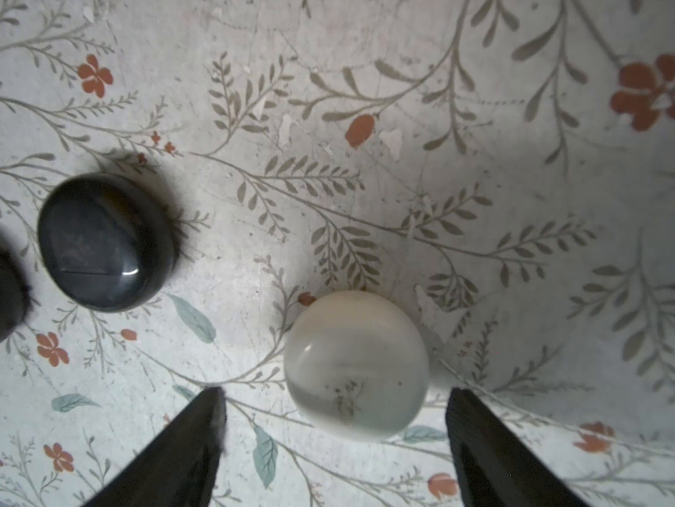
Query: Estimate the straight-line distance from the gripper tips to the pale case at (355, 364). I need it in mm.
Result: 13 mm.
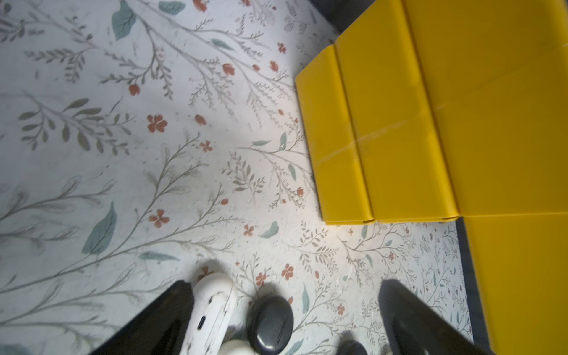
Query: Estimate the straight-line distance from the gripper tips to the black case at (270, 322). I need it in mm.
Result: 122 mm.
